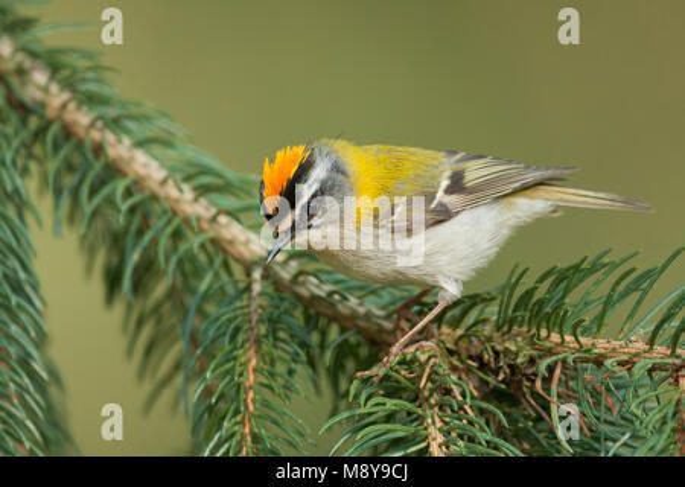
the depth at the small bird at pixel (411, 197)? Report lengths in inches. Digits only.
10.5
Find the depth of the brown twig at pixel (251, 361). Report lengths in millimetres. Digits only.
215
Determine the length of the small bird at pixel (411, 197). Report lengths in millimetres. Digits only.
94
